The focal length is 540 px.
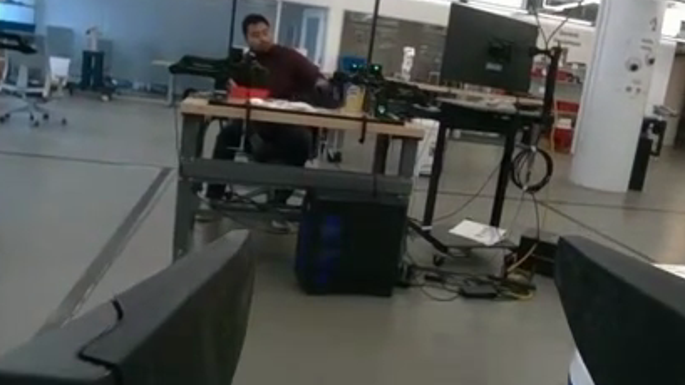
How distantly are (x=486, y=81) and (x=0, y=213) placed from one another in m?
2.60

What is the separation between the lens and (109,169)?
349.1cm

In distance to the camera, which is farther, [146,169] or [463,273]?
[146,169]

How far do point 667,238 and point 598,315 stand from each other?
377.0 cm

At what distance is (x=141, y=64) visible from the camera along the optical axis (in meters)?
5.10

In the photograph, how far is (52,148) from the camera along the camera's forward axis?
3.66 m

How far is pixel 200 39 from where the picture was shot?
16.773ft

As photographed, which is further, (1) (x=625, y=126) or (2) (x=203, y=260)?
(1) (x=625, y=126)

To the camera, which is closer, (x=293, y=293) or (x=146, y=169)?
(x=293, y=293)

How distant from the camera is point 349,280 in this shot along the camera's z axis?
2.40 metres

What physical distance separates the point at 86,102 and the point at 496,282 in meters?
4.19

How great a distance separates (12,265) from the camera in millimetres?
2236

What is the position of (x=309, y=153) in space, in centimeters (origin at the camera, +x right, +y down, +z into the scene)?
(-16.0, -19.3, 263.5)

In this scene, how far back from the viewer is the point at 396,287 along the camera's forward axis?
2.52m

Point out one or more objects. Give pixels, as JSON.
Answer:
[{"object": "desk", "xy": [303, 116]}]

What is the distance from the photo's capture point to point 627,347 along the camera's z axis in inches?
3.29

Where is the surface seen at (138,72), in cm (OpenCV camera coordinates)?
(-192.9, -113.5, 511.6)

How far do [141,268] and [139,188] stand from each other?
3.525 feet
